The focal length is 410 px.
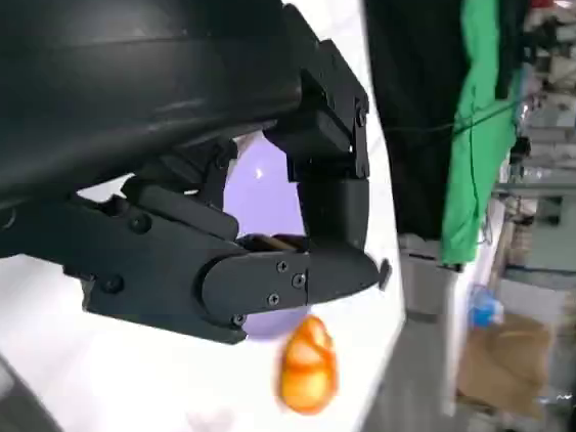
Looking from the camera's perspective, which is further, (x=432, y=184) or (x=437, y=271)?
(x=437, y=271)

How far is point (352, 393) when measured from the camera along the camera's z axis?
0.626 meters

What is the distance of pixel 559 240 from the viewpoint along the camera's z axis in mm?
1131

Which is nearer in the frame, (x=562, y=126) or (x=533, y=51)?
(x=533, y=51)

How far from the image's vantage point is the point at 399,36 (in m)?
0.674

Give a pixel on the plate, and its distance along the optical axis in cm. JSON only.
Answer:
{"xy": [263, 179], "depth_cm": 37.1}

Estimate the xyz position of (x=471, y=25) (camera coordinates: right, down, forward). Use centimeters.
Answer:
(30.0, -31.5, 64.3)

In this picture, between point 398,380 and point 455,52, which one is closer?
point 455,52

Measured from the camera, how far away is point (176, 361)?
1.007 ft

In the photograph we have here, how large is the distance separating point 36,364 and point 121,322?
0.052 metres

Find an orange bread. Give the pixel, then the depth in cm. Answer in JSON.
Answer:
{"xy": [306, 364], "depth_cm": 42.6}

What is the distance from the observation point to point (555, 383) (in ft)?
15.403

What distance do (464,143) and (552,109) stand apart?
5.970 metres

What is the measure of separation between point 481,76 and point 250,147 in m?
0.597

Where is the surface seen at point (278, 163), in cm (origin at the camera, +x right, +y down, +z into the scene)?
(-0.8, -5.0, 38.6)

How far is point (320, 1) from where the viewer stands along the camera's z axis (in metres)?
0.427

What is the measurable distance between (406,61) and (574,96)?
6178 mm

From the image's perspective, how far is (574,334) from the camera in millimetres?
4833

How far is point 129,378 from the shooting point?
273mm
